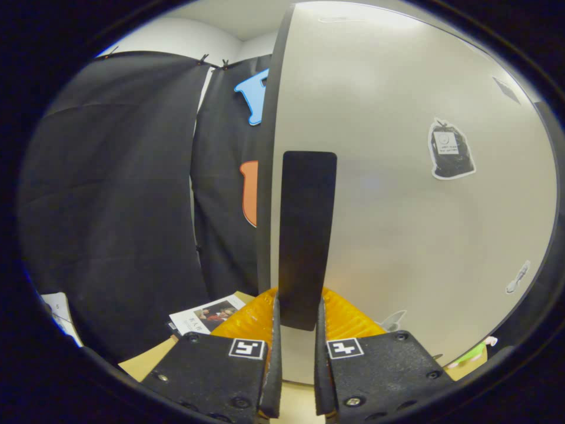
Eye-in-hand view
[request] Depth difference? the surface at 209,193 vs. the cabinet door located at 412,235.
[reply] 27.5in
[request] Depth difference? the surface at 186,219 vs. the surface at 323,315.
[reply] 28.2in
[request] Depth difference? the surface at 229,192 vs. the surface at 299,133.
[reply] 25.6in
[request] Depth difference? the surface at 219,321 vs. the surface at 290,274.
[reply] 13.7in
[request] How far apart are the surface at 209,193 and the cabinet door located at 412,235 in real space, point to point?
[reply] 32.8in
[request] How far apart are the surface at 229,192 and the surface at 323,315 in real space, point to point?
[reply] 29.7in
[request] What distance separates the surface at 186,219 from the surface at 290,274?
[reply] 32.8in
